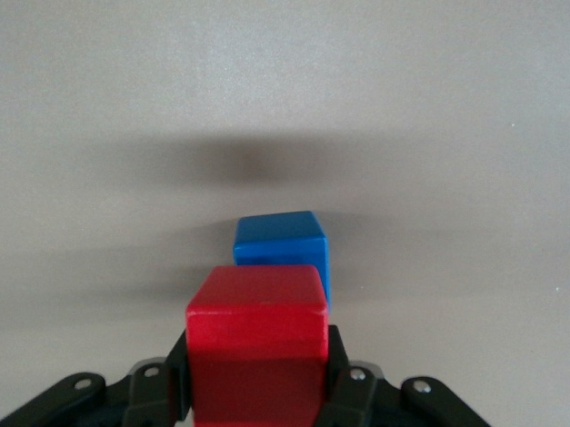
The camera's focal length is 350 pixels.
(1) From the camera, how far is the surface at (x=205, y=91)?
Solution: 20.4 centimeters
(2) Depth of the surface at (x=323, y=8) from the viewer?
Solution: 19.7 centimeters
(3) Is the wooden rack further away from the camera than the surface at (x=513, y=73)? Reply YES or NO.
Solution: not in view
(4) Locate the small deep blue cube with one point.
Solution: (x=282, y=249)
